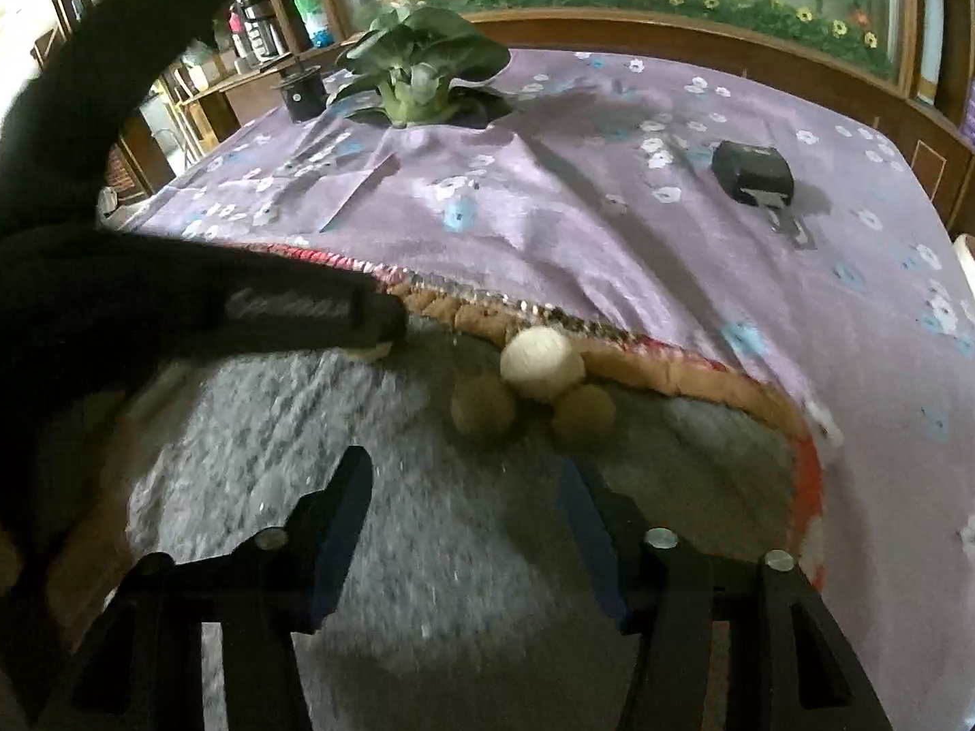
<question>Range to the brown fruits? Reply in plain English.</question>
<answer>I'd estimate 135 mm.</answer>
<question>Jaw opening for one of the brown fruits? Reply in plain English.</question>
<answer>Around 22 mm, I'd say.</answer>
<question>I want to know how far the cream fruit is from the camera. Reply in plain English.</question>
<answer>The cream fruit sits about 140 mm away.</answer>
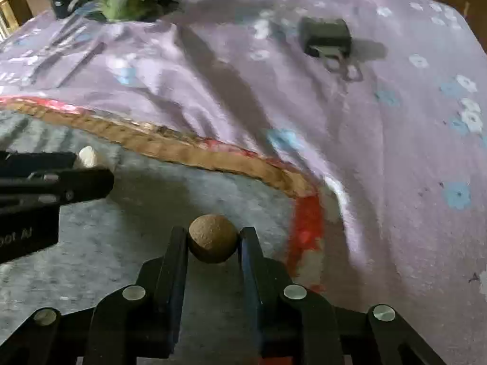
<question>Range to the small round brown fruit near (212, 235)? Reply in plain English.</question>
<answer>I'd estimate 110 mm.</answer>
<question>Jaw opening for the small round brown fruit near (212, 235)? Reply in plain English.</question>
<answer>Around 19 mm, I'd say.</answer>
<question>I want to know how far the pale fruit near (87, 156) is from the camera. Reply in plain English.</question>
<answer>The pale fruit near (87, 156) sits about 168 mm away.</answer>
